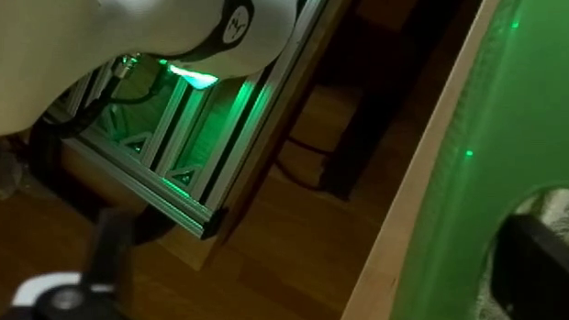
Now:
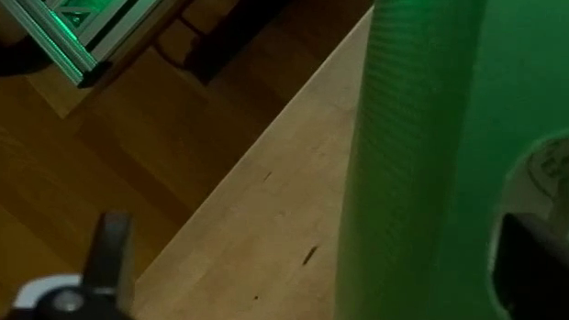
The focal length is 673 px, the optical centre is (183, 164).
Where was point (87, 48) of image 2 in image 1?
[201, 201]
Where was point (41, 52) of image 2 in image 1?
[163, 216]
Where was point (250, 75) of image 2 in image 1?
[389, 179]
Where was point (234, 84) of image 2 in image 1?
[376, 192]
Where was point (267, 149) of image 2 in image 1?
[386, 254]
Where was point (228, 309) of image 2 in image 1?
out of view
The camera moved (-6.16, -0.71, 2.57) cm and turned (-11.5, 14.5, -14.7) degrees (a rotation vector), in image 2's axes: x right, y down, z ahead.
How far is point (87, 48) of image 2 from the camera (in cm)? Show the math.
Same point in image 1: (201, 201)
Lens distortion: small
Without the rotation = (201, 201) rotated by (11.5, -14.5, 14.7) degrees = (36, 46)
Shift in x = 36 - 87 = -51 px
Pixels from centre = 36 - 183 = -147 px
Depth = (focal length · move right - pixels from centre · move ahead) / shift = (673 · (-6.16) - (-147) · 2.57) / (-51) = (-4145.68 - (-377.79)) / (-51) = -3767.89 / (-51) = 73.9 cm
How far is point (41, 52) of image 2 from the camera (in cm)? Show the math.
Same point in image 1: (163, 216)
Lens distortion: small
Without the rotation = (163, 216) rotated by (11.5, -14.5, 14.7) degrees = (-7, 51)
Shift in x = -7 - 41 = -48 px
Pixels from centre = -7 - 183 = -190 px
Depth = (focal length · move right - pixels from centre · move ahead) / shift = (673 · (-6.16) - (-190) · 2.57) / (-48) = (-4145.68 - (-488.3)) / (-48) = -3657.38 / (-48) = 76.2 cm
